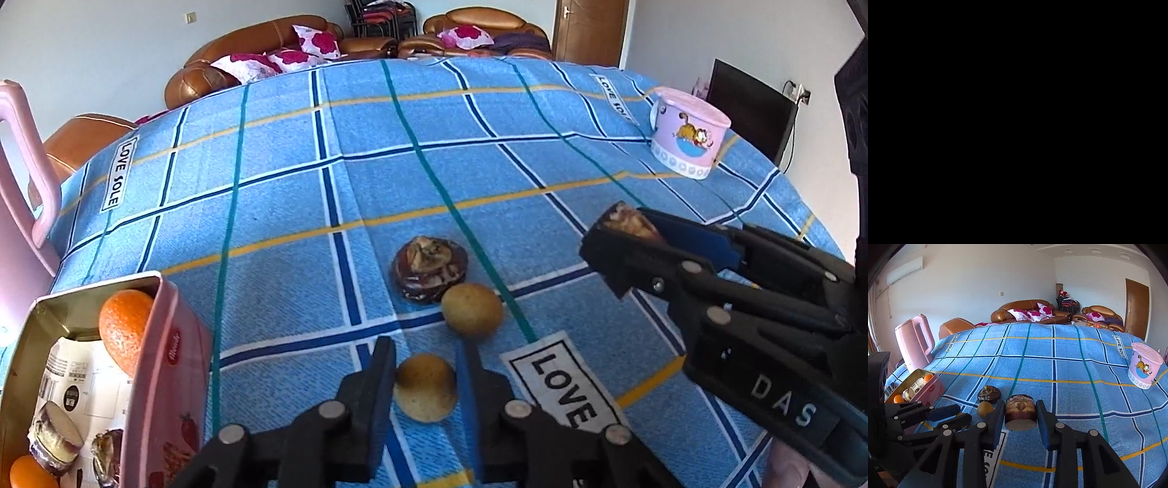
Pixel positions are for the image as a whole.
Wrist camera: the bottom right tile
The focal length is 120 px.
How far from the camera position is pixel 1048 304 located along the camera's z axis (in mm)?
2862

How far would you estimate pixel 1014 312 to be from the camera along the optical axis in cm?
209.5

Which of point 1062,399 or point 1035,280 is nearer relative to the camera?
point 1062,399

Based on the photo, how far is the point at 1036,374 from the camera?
238 millimetres

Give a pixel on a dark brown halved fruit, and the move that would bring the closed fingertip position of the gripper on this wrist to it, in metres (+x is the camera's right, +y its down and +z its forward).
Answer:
(1020, 411), offset (0.000, -0.001, -0.027)

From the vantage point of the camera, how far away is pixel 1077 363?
0.248 meters

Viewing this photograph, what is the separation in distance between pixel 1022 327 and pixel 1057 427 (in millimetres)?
344

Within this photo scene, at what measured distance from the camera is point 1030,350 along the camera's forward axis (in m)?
0.302

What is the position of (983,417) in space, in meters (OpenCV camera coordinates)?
(-0.054, 0.067, 0.159)

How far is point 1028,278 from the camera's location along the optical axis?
2.434m

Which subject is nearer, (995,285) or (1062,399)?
(1062,399)

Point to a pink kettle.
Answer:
[915, 339]

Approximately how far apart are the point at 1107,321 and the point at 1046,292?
2143 mm

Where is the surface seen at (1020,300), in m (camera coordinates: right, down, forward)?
(0.035, -1.948, 2.634)

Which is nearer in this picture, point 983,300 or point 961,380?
point 961,380

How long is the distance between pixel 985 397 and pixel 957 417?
63mm

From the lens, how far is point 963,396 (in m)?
0.208

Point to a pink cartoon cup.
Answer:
(1145, 366)

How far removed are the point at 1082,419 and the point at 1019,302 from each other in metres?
2.906

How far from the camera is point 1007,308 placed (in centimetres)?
226.9
